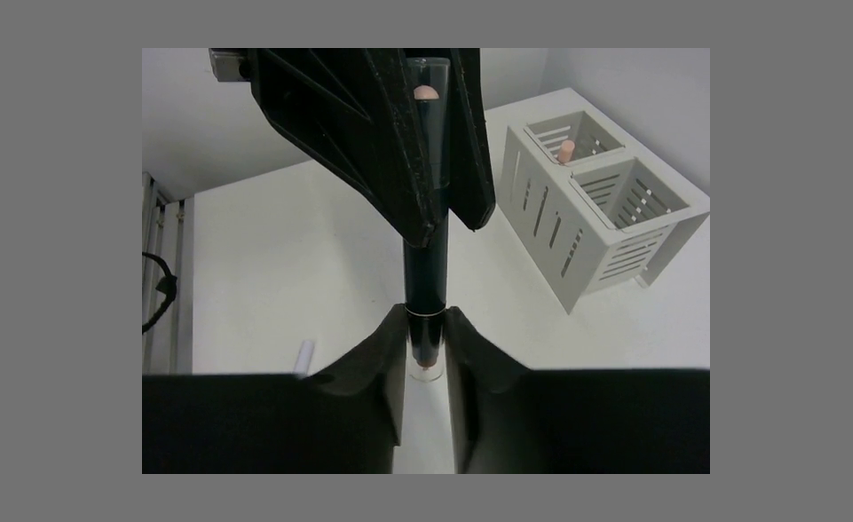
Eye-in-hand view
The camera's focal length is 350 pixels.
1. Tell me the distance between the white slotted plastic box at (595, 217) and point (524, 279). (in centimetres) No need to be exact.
14
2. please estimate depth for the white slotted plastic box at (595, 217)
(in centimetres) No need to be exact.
30
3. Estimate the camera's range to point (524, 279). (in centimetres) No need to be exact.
42
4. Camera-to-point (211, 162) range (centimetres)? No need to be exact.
63
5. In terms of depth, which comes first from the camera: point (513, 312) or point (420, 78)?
point (420, 78)
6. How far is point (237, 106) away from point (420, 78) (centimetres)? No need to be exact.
62
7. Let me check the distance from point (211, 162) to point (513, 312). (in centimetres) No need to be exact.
59
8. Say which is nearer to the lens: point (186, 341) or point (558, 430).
point (558, 430)
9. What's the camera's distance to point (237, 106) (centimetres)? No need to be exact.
58
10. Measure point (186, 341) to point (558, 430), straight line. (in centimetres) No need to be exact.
47
